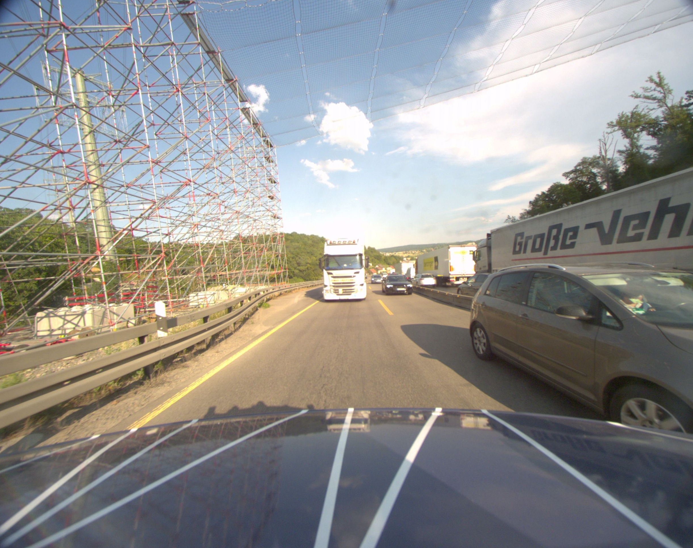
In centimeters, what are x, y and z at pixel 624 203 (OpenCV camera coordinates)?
(881, -222, 809)

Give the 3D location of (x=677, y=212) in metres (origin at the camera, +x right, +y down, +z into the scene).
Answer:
(8.74, -1.62, 6.71)

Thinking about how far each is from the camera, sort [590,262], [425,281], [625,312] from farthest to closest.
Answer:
1. [425,281]
2. [590,262]
3. [625,312]

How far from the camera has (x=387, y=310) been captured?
38.2ft

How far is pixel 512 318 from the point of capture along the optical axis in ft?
11.4

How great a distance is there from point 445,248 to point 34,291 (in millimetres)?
56170

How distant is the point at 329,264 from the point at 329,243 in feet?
5.02

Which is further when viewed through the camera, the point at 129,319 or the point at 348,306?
the point at 348,306

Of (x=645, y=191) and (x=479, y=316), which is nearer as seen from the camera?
(x=479, y=316)

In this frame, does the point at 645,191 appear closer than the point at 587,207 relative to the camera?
Yes

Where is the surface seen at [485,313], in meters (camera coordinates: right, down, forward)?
(2.23, 0.64, 4.12)

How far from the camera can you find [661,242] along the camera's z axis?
7086 millimetres

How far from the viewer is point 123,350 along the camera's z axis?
3608 millimetres

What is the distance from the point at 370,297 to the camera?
18064 mm

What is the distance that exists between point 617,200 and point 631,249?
66.4 inches

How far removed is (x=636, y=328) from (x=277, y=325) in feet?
27.4

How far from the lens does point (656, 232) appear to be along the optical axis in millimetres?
7211

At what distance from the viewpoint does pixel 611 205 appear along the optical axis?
8536mm

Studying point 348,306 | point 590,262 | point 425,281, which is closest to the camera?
point 590,262

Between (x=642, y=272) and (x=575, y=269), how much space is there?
2194mm

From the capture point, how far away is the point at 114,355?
345 cm

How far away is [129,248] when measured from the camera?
14950 millimetres

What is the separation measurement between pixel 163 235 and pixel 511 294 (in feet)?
55.1
